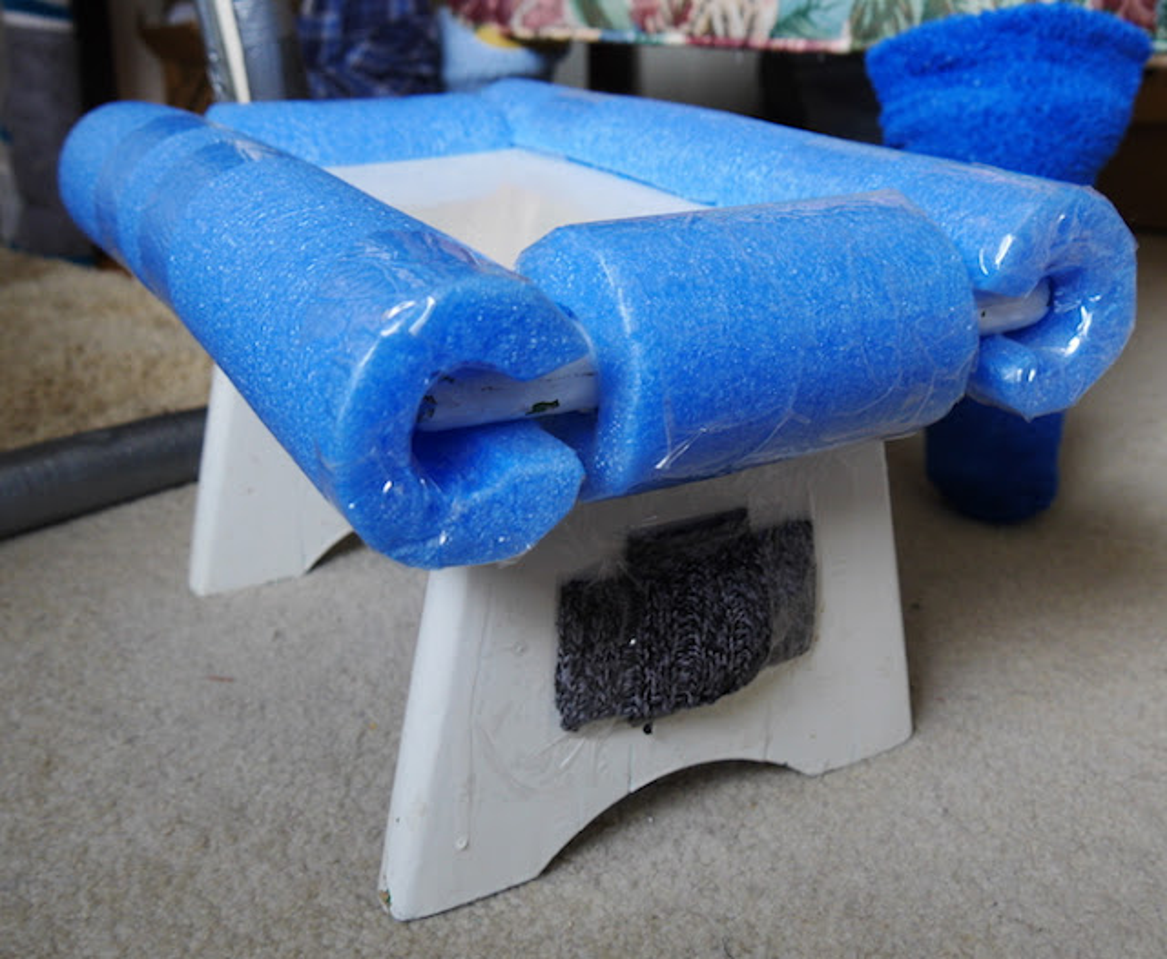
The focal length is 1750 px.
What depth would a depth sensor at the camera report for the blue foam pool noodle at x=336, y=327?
~47.9 centimeters.
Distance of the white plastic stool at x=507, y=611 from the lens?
~58.8 centimeters.
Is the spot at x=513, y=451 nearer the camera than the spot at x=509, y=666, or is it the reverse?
The spot at x=513, y=451.
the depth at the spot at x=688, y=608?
~61.2 centimeters.
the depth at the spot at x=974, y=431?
~82.3 centimeters.
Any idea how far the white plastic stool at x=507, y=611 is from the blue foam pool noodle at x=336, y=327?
~14.5 centimeters.
